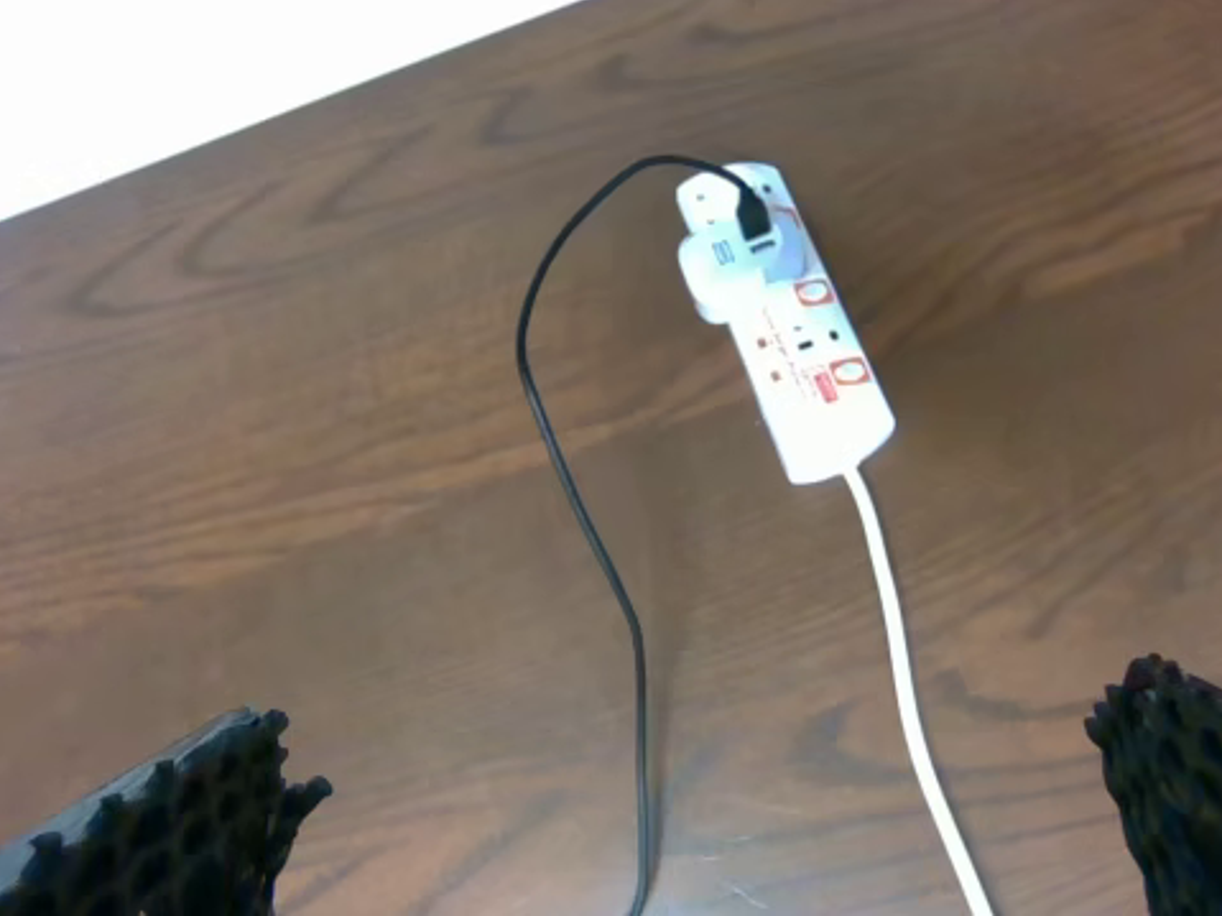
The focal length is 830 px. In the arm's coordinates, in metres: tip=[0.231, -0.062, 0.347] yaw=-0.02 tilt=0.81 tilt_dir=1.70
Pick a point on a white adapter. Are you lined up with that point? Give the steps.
White adapter: at (761, 287)
Where the gripper would land if lowered vertically: (775, 773)
Gap right in the picture ≈ 0.003 m
Gap up in the picture ≈ 0.255 m
Picture right, in the arm's axes = (cos(yaw), sin(yaw)) = (cos(-0.02), sin(-0.02)) = (1.000, -0.020)
Picture up, in the arm's axes = (-sin(yaw), cos(yaw)) = (0.020, 1.000)
Move = gap right × picture right + gap up × picture up = 0.003 × (1.000, -0.020) + 0.255 × (0.020, 1.000) = (0.008, 0.255) m
Goal = tip + move = (0.231, -0.062) + (0.008, 0.255) = (0.239, 0.193) m
Length of the move = √(0.008² + 0.255²) = 0.255 m
Lined up (within 0.02 m)? 0.255 ≥ 0.02, so no
